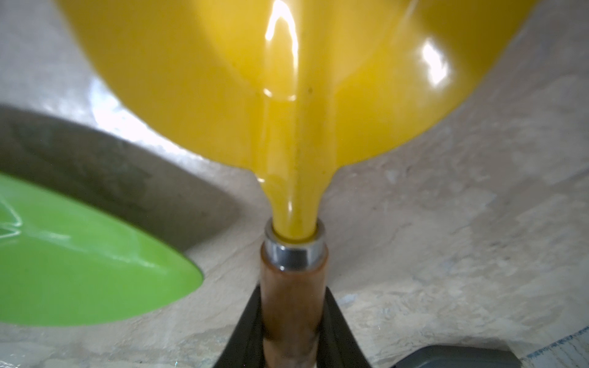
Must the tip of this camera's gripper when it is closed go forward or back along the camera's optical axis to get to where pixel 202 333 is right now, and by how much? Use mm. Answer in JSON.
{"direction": "forward", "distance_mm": 18}

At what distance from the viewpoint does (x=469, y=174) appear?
0.236ft

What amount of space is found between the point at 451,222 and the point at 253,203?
79mm

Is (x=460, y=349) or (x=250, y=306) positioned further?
(x=460, y=349)

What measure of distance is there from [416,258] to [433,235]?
1.4 cm

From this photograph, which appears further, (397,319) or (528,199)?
(397,319)

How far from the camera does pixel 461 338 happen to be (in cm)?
14.8

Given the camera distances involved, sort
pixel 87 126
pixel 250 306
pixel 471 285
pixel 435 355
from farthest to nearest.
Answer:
pixel 435 355 → pixel 471 285 → pixel 250 306 → pixel 87 126

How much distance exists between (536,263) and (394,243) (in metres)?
0.084

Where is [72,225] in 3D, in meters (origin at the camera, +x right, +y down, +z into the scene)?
(-0.064, 0.012, 0.061)

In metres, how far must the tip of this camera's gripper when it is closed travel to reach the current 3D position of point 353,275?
0.031

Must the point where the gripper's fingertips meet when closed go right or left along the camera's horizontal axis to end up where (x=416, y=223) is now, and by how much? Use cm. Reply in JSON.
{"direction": "right", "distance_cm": 4.9}

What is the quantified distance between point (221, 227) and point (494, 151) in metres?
0.095

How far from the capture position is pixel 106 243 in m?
0.065

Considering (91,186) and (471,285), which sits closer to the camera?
(91,186)

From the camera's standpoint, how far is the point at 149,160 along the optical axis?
0.192ft

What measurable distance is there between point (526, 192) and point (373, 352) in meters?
0.133

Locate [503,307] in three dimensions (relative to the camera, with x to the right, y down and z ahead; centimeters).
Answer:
(13.2, 7.3, 12.8)

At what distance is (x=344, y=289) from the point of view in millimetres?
102

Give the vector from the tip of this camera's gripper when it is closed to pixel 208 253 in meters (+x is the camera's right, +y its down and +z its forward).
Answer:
(-0.032, -0.025, -0.015)

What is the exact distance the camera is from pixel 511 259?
0.101m

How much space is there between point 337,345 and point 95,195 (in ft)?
0.275

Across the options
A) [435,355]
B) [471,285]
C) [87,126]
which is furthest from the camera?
[435,355]

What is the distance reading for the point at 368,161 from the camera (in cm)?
6.5

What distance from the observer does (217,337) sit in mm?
117

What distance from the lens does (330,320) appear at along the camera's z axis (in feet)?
0.238

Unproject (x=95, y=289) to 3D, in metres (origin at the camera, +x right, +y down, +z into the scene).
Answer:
(-0.071, 0.037, 0.075)
